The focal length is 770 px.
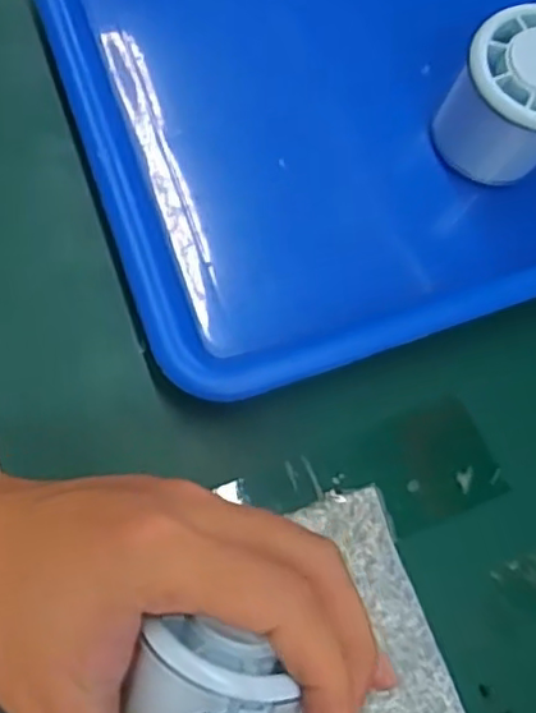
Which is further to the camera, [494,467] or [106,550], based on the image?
[494,467]

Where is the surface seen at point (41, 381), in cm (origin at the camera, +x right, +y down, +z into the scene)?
(-9.5, 1.0, 31.9)

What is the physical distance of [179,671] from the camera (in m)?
0.217

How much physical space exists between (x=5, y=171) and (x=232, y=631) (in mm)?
228

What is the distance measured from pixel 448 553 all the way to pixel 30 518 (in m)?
0.165

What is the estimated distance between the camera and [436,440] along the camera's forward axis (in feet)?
1.070

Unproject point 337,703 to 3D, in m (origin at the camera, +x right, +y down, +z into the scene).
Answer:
(0.018, 0.091, 0.213)

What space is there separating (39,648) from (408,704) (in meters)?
0.143

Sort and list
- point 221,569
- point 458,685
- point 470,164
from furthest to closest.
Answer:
point 470,164 → point 458,685 → point 221,569

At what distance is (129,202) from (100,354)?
0.066m

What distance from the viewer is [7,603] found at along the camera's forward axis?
0.230m

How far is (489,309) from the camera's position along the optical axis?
313mm

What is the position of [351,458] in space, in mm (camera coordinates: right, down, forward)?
(33, 41, 319)

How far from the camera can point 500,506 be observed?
322mm

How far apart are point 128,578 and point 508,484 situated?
0.175 m

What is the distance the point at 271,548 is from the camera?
9.00 inches

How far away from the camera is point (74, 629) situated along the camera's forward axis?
0.218m

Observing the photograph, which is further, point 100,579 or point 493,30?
point 493,30

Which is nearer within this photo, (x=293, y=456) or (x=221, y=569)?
(x=221, y=569)

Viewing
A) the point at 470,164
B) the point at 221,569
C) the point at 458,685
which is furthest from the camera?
the point at 470,164

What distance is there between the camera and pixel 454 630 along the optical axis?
0.308 meters

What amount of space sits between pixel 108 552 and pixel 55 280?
15.3 cm

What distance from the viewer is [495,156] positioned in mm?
348
